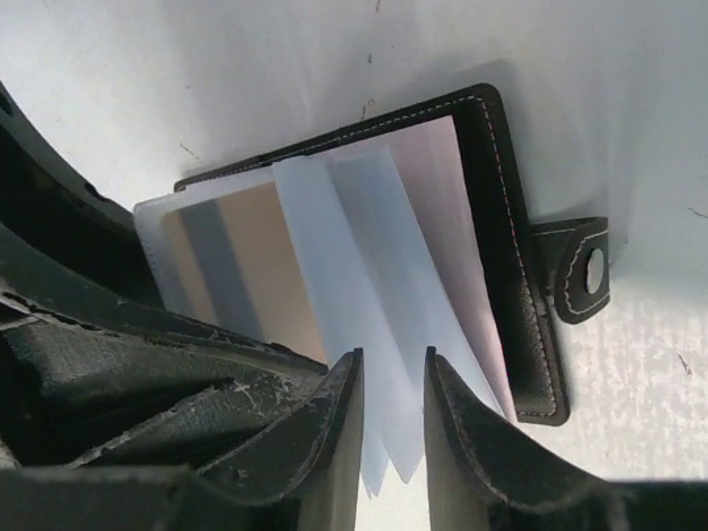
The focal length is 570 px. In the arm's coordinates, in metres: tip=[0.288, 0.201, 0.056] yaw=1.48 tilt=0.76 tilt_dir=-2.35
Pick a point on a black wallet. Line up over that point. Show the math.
Black wallet: at (534, 256)
Going straight down, the gripper lands at: (445, 328)
Error right in the picture ≈ 0.019 m
Error up in the picture ≈ 0.023 m
Picture right, in the arm's axes = (cos(yaw), sin(yaw)) = (cos(1.48), sin(1.48)) = (0.091, 0.996)
Picture up, in the arm's axes = (-sin(yaw), cos(yaw)) = (-0.996, 0.091)
Move = error right × picture right + error up × picture up = 0.019 × (0.091, 0.996) + 0.023 × (-0.996, 0.091) = (-0.021, 0.021) m
Goal = tip + move = (0.288, 0.201) + (-0.021, 0.021) = (0.267, 0.222) m
Distance to move = √((-0.021)² + 0.021²) = 0.030 m
Lined up already (within 0.02 m)? 0.030 ≥ 0.02, so no
